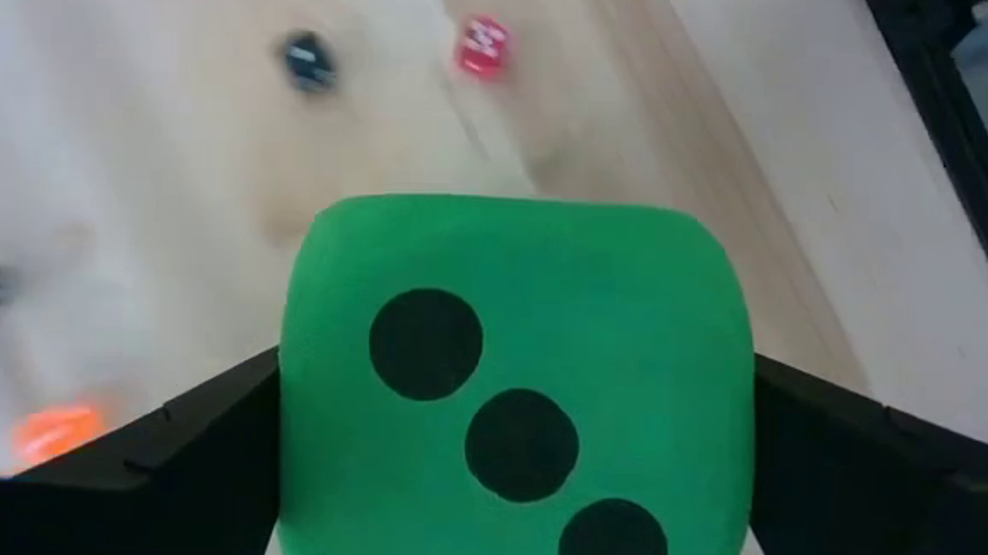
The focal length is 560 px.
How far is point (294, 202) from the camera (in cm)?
18.4
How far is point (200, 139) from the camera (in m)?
0.182
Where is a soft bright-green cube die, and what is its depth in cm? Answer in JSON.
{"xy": [515, 410], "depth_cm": 8.2}
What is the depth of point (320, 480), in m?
0.081
